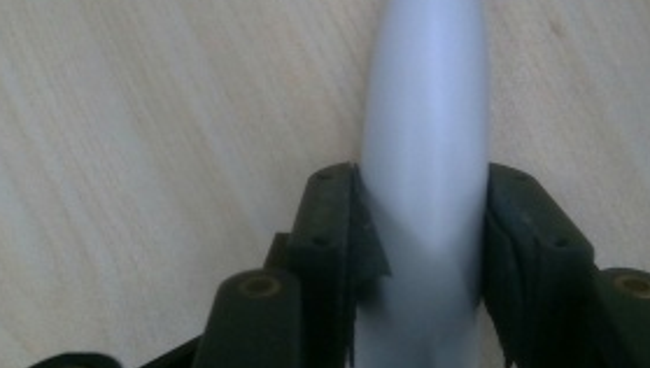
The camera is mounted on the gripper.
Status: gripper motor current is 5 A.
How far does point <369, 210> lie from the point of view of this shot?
0.09 meters

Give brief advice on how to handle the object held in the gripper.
Grip its smooth sides evenly and firmly.

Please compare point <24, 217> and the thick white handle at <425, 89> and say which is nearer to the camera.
the thick white handle at <425, 89>

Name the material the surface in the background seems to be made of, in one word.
Wood

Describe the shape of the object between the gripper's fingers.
It is long and rounded, narrowing towards the far end.

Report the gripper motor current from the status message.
The gripper motor current is 5 A.

